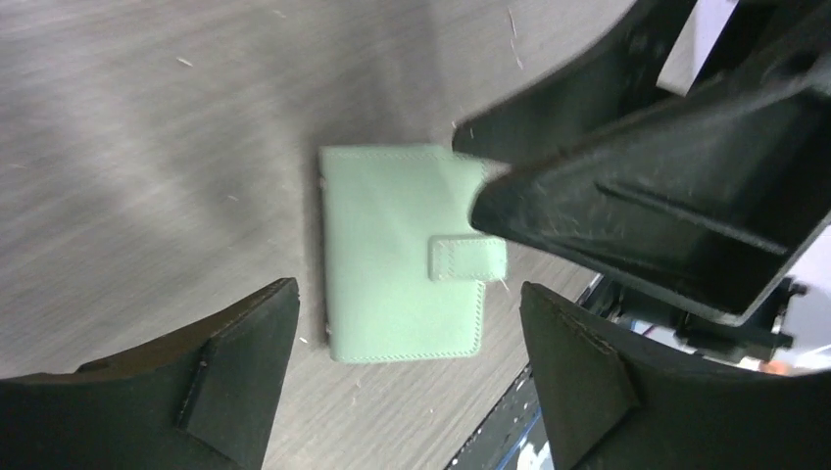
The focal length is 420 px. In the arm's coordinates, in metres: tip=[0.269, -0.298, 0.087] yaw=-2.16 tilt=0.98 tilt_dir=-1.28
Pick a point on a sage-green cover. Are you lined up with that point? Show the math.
Sage-green cover: pixel (411, 261)
Spot straight below the gripper: (302, 255)
Error right in the picture ≈ 0.037 m
Error up in the picture ≈ -0.003 m
Picture right, in the arm's axes = (cos(yaw), sin(yaw)) = (cos(-2.16), sin(-2.16)) = (-0.556, -0.831)
Picture up, in the arm's axes = (-sin(yaw), cos(yaw)) = (0.831, -0.556)
Move = error right * picture right + error up * picture up = 0.037 * (-0.556, -0.831) + (-0.003) * (0.831, -0.556) = (-0.023, -0.029) m
Goal = tip + move = (0.269, -0.298) + (-0.023, -0.029) = (0.246, -0.327) m
Length of the move = sqrt((-0.023)^2 + (-0.029)^2) = 0.037 m
Lined up (within 0.02 m)? 0.037 >= 0.02, so no
